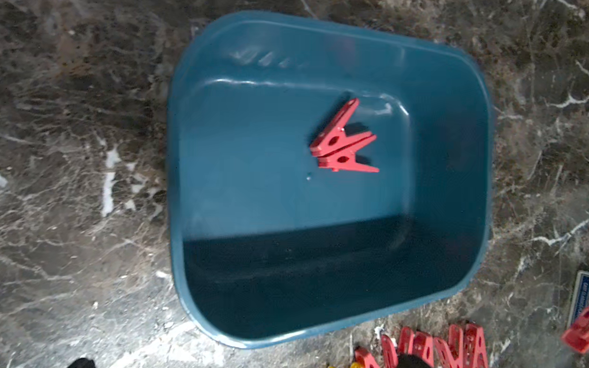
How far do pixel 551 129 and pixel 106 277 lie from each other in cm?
52.7

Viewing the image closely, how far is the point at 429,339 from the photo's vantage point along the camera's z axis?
0.332 metres

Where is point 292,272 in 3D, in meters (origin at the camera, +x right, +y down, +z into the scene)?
(-0.003, 0.064, 0.249)

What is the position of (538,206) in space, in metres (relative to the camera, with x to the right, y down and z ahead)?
(0.296, 0.027, 0.451)

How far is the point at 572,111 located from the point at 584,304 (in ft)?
0.796

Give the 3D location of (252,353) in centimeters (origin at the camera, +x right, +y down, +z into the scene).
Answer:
(-3.4, 12.2, 24.0)

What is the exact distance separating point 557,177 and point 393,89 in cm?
31.6

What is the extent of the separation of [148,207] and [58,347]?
94 mm

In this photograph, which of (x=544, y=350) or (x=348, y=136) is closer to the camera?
(x=348, y=136)

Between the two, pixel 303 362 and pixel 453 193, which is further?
pixel 453 193

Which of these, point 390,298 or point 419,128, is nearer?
point 390,298

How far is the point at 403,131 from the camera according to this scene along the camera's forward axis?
1.021 ft

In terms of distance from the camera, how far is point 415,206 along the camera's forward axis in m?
0.315

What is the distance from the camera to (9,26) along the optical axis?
15.0 cm

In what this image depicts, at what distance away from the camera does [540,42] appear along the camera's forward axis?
17.10 inches

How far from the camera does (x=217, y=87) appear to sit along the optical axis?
213mm

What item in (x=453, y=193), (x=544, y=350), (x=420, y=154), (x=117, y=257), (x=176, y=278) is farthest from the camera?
(x=544, y=350)

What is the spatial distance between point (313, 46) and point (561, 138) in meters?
0.427

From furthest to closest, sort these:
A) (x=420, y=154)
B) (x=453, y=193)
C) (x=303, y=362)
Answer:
(x=420, y=154), (x=453, y=193), (x=303, y=362)

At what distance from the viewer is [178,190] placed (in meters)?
0.142

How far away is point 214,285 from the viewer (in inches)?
8.36

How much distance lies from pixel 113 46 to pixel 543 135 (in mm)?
492

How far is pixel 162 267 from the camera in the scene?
20.0 cm
